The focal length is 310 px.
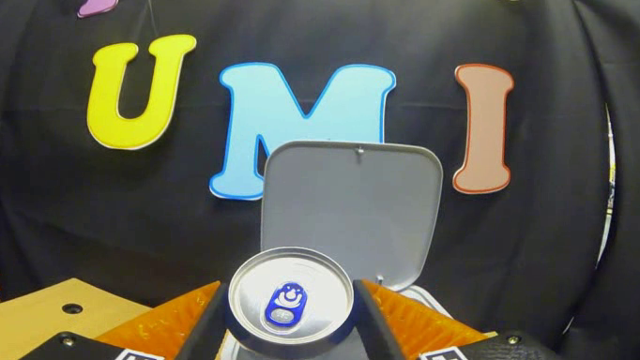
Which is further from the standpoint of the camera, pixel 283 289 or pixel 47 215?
pixel 47 215

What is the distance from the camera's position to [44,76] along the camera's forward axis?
21.28 inches

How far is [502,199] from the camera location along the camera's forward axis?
0.55 meters

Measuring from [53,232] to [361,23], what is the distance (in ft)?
3.25

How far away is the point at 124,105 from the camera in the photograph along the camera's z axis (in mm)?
555

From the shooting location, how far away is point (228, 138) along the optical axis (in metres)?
0.55

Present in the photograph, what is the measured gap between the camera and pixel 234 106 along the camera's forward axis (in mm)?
541

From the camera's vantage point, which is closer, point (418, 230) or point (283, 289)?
point (283, 289)

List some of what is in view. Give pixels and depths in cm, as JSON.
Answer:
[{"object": "blue pop can", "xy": [290, 303], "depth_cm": 13.1}]

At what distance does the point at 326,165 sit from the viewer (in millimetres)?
287

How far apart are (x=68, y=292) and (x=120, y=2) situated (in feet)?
3.06

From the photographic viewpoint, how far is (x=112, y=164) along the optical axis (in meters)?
0.56

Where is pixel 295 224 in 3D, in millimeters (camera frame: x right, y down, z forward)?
(-25, 52, 303)

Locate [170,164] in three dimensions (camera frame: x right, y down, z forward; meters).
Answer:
(-0.307, -0.032, 0.561)

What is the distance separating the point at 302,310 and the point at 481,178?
54.0 cm

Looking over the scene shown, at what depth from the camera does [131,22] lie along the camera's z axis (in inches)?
21.73

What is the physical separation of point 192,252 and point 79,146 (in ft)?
1.37
